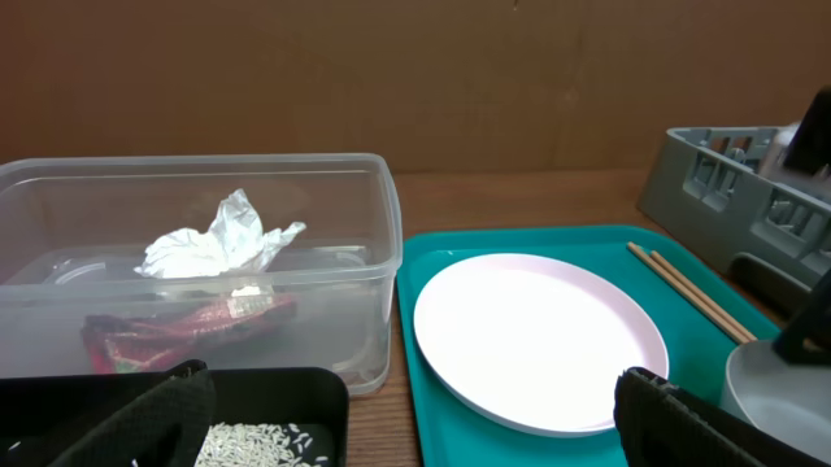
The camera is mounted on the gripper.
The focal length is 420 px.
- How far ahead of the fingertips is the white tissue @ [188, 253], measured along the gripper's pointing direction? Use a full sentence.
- Only counting the approach direction, the white tissue @ [188, 253] is forward of the fingertip plane by 227 mm.
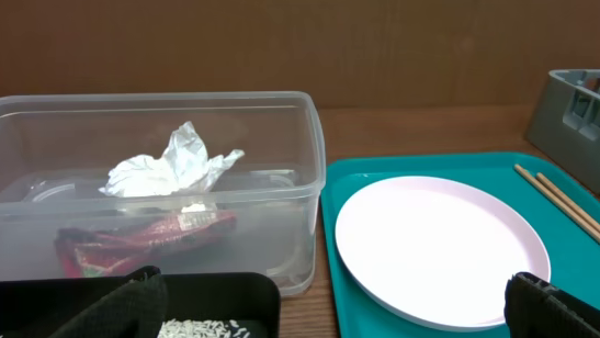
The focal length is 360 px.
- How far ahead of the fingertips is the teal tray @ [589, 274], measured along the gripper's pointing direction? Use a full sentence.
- Only counting the approach direction, the teal tray @ [589, 274] is forward of the fingertip plane by 171 mm.
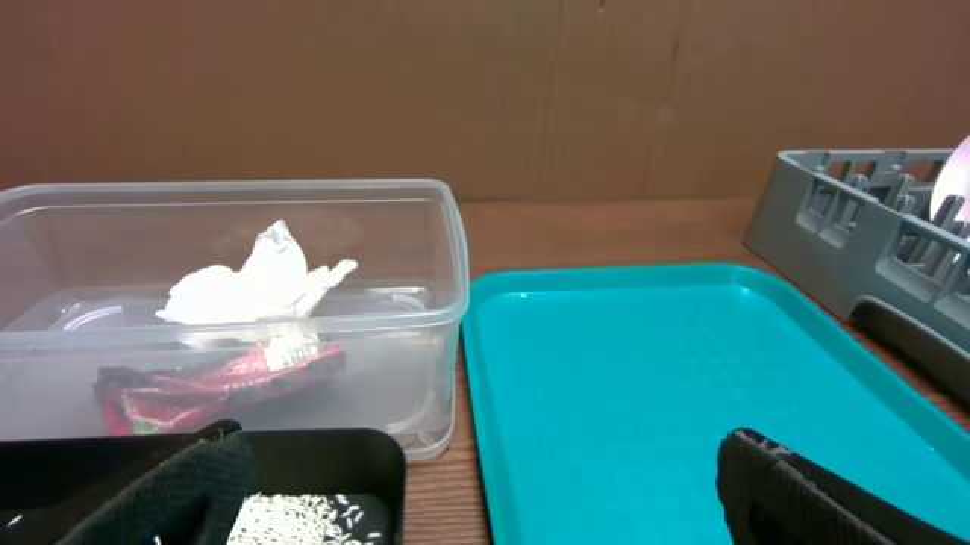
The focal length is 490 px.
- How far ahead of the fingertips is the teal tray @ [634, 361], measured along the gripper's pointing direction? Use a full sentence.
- Only counting the approach direction, the teal tray @ [634, 361] is forward of the fingertip plane by 236 mm.
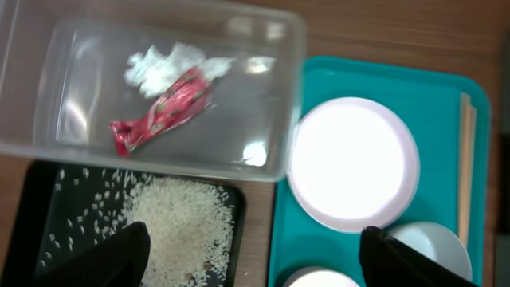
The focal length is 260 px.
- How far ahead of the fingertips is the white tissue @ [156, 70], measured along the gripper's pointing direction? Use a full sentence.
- Only counting the approach direction, the white tissue @ [156, 70] is forward of the fingertip plane by 252 mm.
